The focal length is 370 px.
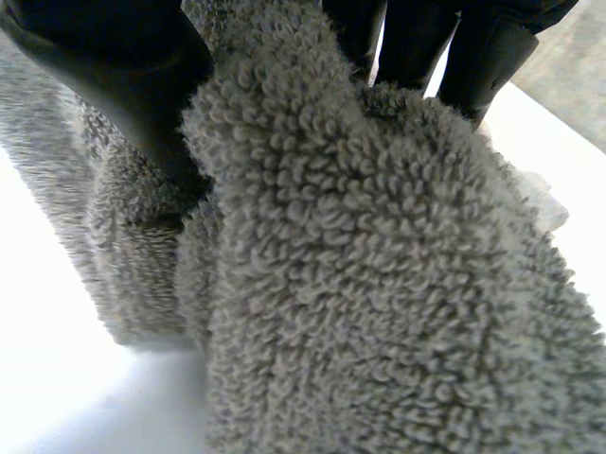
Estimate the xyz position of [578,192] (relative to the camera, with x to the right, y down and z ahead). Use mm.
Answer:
(286, -32, 380)

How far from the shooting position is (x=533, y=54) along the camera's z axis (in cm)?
57.4

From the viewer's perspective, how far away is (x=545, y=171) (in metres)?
0.387

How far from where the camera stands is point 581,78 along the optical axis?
535 millimetres

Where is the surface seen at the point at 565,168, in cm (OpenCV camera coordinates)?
(30.1, -6.3, 41.8)

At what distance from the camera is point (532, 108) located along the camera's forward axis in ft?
1.799

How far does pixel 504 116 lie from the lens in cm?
47.2

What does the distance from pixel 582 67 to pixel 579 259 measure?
0.401m

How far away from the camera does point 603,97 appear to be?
1.709 ft

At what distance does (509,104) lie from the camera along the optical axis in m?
0.520

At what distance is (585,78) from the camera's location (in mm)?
532

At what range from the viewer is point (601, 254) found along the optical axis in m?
0.301

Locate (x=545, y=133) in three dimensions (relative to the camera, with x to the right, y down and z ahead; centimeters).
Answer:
(32.3, -11.8, 48.5)
